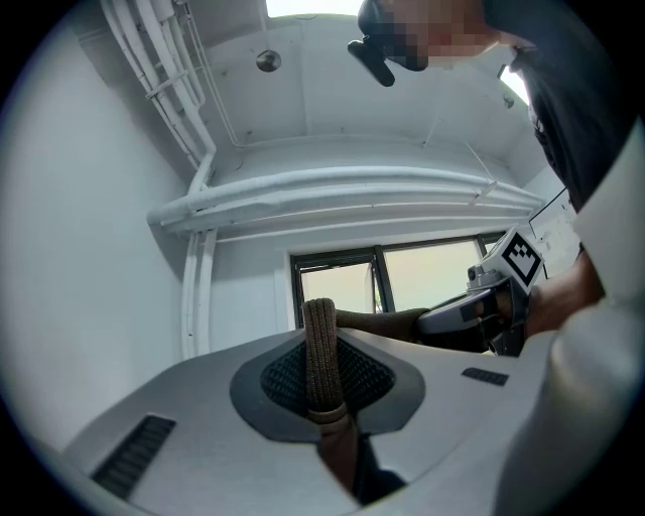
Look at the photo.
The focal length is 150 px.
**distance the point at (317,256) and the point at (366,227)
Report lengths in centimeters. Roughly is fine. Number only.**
57

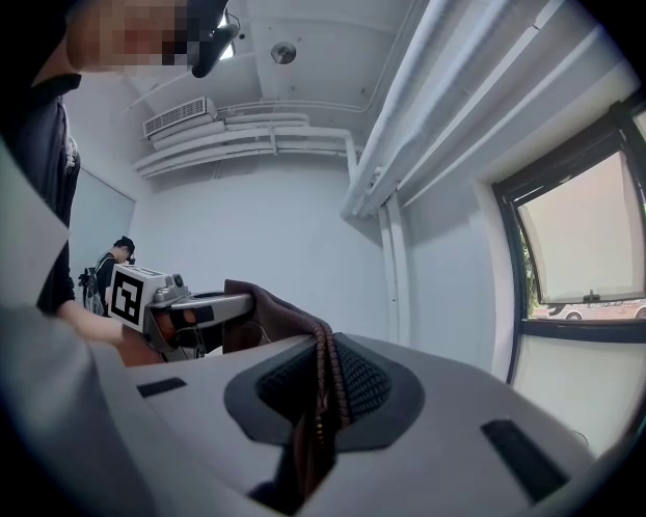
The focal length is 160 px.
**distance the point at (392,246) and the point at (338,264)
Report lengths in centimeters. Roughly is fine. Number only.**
59

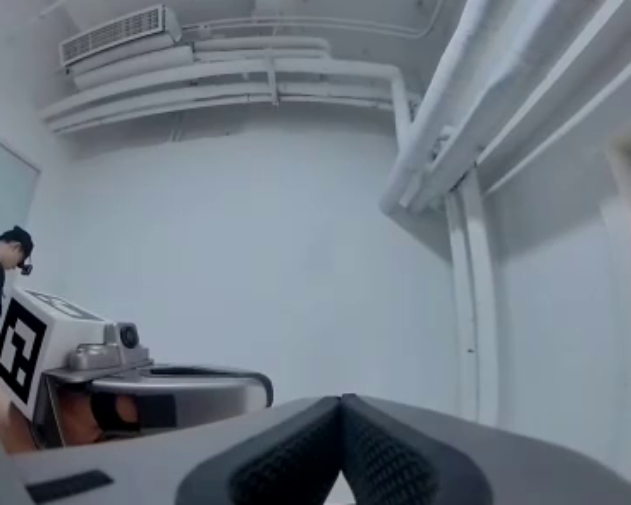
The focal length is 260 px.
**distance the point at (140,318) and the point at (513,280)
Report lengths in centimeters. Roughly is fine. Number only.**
226

